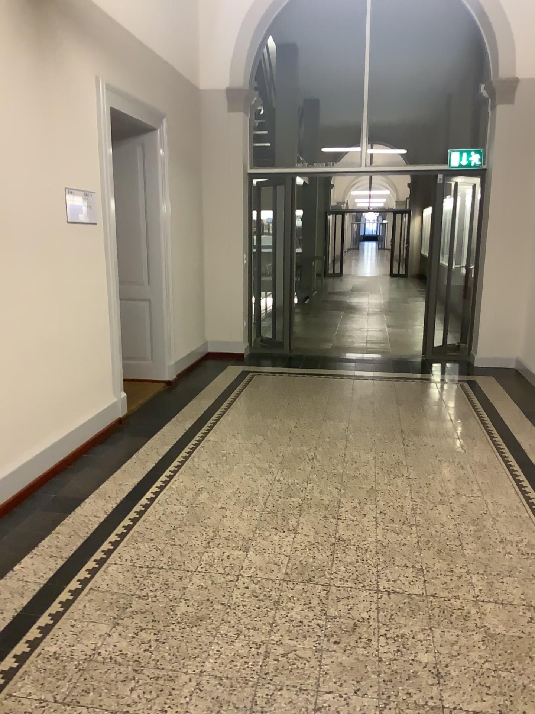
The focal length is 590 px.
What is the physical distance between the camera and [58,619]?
229 cm

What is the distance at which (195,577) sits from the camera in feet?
8.41

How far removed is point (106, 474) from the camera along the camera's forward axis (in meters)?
3.63

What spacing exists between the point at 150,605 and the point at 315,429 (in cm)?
229

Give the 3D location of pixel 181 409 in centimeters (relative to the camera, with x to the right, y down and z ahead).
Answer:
(-70, 50, 489)

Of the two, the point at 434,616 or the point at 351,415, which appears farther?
the point at 351,415

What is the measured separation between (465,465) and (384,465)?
20.4 inches

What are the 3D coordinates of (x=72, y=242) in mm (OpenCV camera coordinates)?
(-1252, -687, 3818)

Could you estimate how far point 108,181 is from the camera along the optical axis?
14.3 feet

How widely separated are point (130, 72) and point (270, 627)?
420 centimetres

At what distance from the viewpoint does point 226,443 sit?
165 inches

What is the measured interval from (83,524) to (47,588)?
556 millimetres

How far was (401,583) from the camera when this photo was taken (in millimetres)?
2533

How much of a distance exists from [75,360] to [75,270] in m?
0.59

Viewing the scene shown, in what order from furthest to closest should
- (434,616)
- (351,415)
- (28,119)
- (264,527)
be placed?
(351,415) > (28,119) > (264,527) > (434,616)

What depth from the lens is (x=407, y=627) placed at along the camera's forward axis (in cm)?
226

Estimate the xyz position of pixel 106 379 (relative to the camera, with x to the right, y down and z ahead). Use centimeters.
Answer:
(-120, 23, 444)

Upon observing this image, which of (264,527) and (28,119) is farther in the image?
(28,119)

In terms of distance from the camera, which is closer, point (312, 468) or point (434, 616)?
point (434, 616)

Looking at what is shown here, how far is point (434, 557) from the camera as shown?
272 centimetres

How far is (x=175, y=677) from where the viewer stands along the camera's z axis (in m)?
2.01

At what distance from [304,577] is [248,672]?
0.59 m

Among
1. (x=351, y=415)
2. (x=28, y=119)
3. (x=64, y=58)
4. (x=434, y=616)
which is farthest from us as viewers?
(x=351, y=415)
